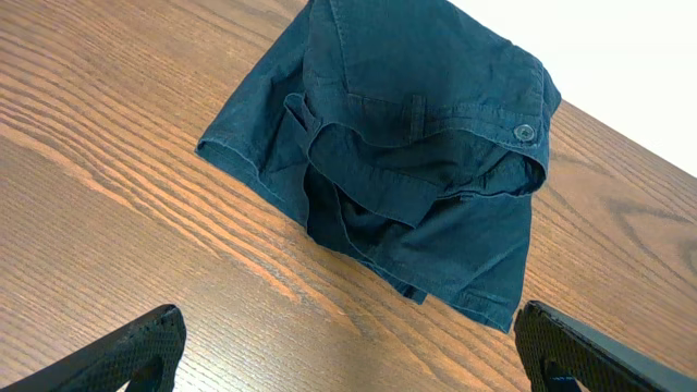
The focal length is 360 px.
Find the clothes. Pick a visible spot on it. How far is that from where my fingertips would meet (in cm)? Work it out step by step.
Where the fingertips would meet: pixel (347, 322), depth ≈ 9.5 cm
Clothes: pixel (414, 131), depth ≈ 31.7 cm
Forward = object depth − fingertip depth = 31.7 − 9.5 = 22.2 cm
Right of the fingertips ≈ 5.8 cm
Down from the fingertips ≈ -9.3 cm
Straight-line distance = √(forward² + right² + down²) = √(22.2² + 5.8² + (-9.3)²) = 24.8 cm
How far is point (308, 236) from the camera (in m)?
0.317
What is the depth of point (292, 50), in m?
0.343
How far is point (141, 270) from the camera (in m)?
0.282
